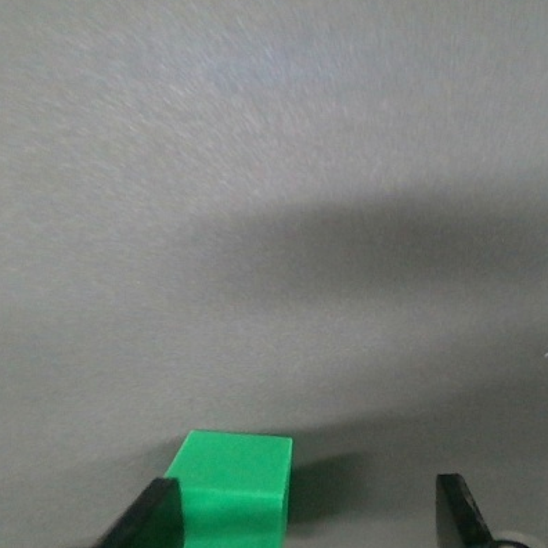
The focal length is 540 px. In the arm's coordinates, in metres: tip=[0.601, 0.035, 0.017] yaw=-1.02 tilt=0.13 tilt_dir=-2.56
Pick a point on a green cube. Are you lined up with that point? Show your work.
Green cube: at (234, 476)
Where the gripper would land: (314, 488)
Error right in the picture ≈ -0.021 m
Error up in the picture ≈ 0.019 m
Picture right, in the arm's axes = (cos(yaw), sin(yaw)) = (cos(-1.02), sin(-1.02)) = (0.523, -0.852)
Picture up, in the arm's axes = (-sin(yaw), cos(yaw)) = (0.852, 0.523)
Move = error right × picture right + error up × picture up = -0.021 × (0.523, -0.852) + 0.019 × (0.852, 0.523) = (0.005, 0.028) m
New position = tip + move = (0.601, 0.035) + (0.005, 0.028) = (0.606, 0.063) m
Length of the move = √(0.005² + 0.028²) = 0.028 m
Lined up (within 0.02 m)? 0.028 ≥ 0.02, so no
